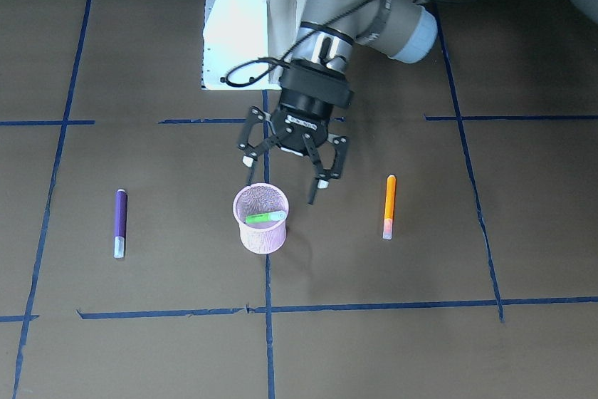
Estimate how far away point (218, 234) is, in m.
0.885
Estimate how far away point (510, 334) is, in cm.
83.8
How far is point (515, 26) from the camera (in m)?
1.137
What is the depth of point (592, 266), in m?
0.894
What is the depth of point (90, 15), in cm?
108.5
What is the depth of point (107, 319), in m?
0.811
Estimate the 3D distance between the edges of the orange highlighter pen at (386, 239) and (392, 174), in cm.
13.4
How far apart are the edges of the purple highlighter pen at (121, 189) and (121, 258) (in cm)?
13.3
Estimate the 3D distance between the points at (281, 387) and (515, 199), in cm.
57.1
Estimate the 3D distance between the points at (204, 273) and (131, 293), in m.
0.127
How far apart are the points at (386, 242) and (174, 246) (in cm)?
38.2
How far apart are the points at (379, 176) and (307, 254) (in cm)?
22.2
